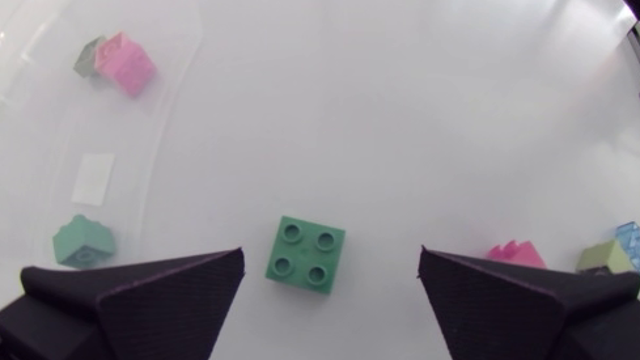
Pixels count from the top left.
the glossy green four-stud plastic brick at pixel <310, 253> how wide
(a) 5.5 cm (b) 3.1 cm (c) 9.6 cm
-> b
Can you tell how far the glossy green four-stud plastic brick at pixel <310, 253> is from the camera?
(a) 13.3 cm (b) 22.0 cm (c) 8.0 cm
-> a
